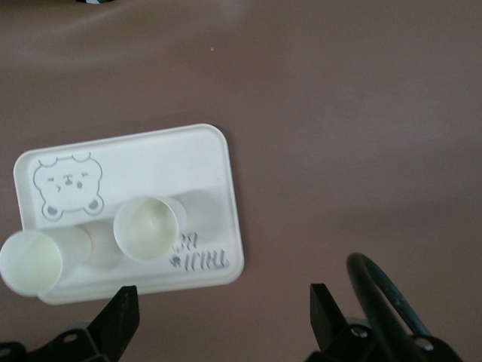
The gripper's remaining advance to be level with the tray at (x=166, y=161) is twenty-six centimetres.
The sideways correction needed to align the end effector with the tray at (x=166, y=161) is nine centimetres to the left.
